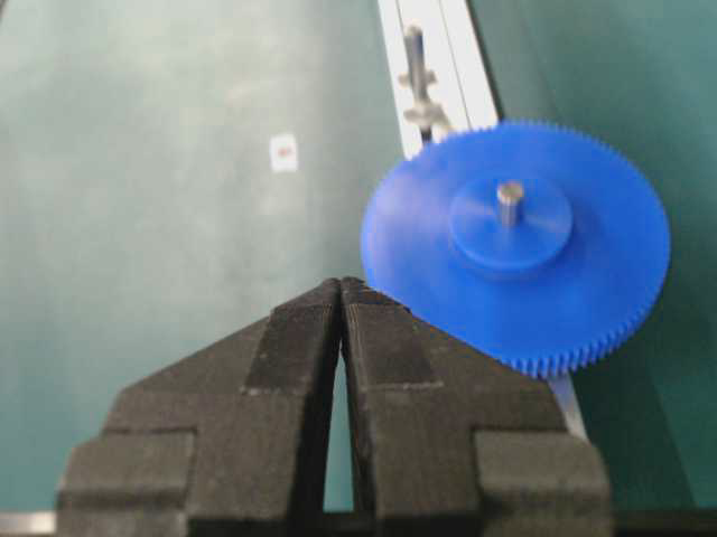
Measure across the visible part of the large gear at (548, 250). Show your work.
Real span ≈ 14.5 cm
Edges: (395, 168), (651, 305)
Span in the image = √((651 − 395)² + (305 − 168)²) = 290 px
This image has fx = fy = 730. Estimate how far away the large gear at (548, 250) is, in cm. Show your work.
Distance = focal length × real span ÷ span in the image = 730 × 14.5 ÷ 290 = 36.5 cm
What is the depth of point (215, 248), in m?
0.451
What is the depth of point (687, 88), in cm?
46.2
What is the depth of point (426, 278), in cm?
34.8
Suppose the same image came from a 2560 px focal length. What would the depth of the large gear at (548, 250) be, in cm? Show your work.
Distance = focal length × real span ÷ span in the image = 2560 × 14.5 ÷ 290 = 128.0 cm
